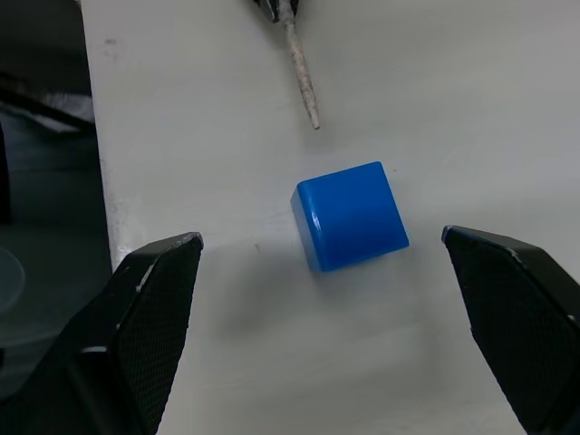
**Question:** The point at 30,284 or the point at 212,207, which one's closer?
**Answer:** the point at 212,207

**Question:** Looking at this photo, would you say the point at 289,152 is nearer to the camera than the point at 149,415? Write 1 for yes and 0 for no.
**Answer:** 0

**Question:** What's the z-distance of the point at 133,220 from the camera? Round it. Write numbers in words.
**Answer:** thirteen centimetres

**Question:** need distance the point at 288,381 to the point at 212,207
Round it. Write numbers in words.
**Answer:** seven centimetres

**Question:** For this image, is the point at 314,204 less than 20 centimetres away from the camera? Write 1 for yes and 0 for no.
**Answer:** 1

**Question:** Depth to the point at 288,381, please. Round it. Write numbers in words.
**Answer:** twelve centimetres

